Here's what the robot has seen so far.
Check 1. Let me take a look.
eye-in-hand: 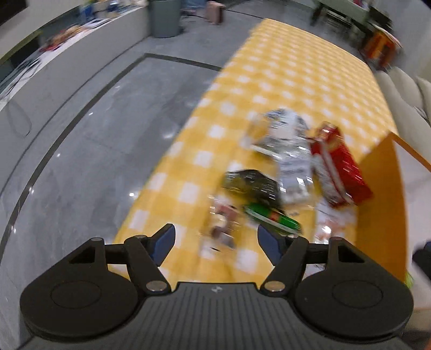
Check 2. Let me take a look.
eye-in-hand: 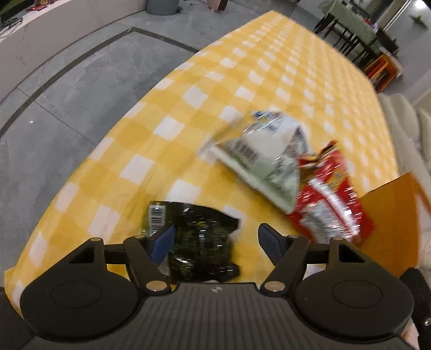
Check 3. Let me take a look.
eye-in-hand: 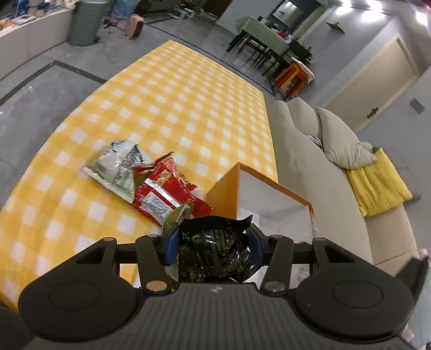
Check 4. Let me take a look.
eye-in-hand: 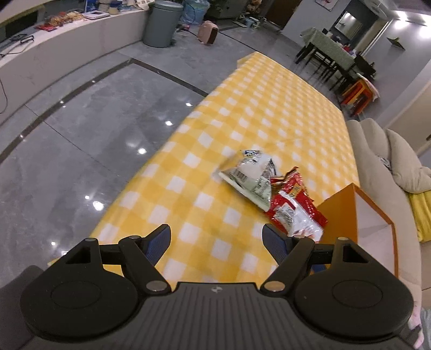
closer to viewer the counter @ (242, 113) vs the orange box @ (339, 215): the orange box
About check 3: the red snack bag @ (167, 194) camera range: 324 mm
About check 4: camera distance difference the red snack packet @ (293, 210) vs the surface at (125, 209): 66 mm
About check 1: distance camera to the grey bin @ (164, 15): 1151 mm
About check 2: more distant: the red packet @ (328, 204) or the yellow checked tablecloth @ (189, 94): the yellow checked tablecloth
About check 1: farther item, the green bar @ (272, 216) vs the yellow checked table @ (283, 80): the yellow checked table
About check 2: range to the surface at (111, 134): 193 mm
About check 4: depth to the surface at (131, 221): 267 mm
